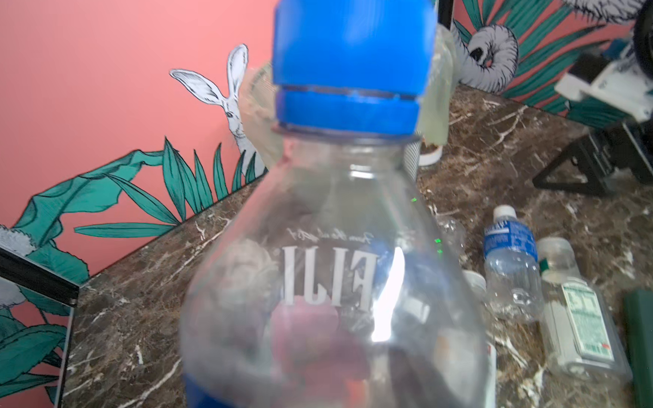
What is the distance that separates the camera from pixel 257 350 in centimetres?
7.1

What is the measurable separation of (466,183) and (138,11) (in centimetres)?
68.3

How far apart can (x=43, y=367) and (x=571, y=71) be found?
38.03 inches

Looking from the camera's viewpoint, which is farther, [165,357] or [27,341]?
[27,341]

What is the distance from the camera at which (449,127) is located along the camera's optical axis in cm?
63.9

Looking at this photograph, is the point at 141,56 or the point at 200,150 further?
the point at 200,150

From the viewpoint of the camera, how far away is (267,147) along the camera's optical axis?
1.047 ft

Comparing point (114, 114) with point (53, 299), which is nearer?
point (114, 114)

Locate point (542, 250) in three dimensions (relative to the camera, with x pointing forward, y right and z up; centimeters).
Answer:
(37.6, 31.5, -6.3)

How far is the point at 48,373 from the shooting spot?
0.490m

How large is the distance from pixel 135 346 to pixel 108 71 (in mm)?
469

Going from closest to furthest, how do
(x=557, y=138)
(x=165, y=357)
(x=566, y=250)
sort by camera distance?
(x=566, y=250), (x=165, y=357), (x=557, y=138)

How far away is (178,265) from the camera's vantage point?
554mm

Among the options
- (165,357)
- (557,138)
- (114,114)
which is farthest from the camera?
(557,138)

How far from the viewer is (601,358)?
27.6cm

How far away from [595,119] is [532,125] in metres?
0.153

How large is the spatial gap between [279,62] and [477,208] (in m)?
0.505

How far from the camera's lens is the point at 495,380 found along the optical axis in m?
0.329

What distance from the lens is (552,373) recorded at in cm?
32.2

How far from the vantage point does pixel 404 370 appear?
0.072m

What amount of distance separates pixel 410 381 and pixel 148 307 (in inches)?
23.28

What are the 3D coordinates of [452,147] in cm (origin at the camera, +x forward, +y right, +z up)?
(59.4, 29.6, 12.6)

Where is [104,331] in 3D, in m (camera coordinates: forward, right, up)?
(0.492, -0.431, -0.231)
